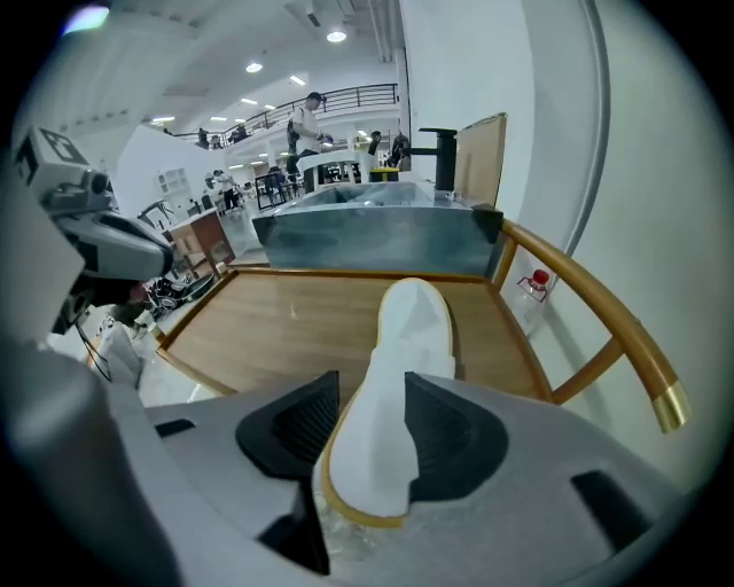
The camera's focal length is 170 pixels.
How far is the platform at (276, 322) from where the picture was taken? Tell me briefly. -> Estimated at 28.4 centimeters.
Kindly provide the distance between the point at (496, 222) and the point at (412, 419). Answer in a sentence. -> I get 34.1 centimeters.
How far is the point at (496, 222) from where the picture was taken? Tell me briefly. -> Roughly 26.9 centimeters.
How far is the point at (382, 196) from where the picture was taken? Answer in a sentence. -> It's roughly 69.8 centimeters from the lens.
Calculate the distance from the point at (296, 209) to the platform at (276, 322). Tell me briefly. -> Roughly 24.2 centimeters.
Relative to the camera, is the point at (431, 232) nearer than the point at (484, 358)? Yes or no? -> no
